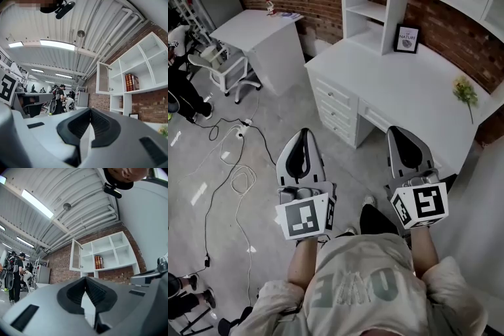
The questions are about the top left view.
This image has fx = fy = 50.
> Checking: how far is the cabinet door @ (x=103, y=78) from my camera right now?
Roughly 0.91 m.
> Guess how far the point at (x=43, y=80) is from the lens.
Estimated at 4.78 m.
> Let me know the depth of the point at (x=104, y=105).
I'd estimate 1.41 m.
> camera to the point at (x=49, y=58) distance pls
About 2.50 m from the camera.
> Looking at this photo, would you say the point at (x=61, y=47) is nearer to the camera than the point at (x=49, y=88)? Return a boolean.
true
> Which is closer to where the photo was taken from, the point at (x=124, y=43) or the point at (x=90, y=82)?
The point at (x=124, y=43) is closer to the camera.
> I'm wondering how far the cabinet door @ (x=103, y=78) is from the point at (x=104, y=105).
Straight line: 0.94 m.
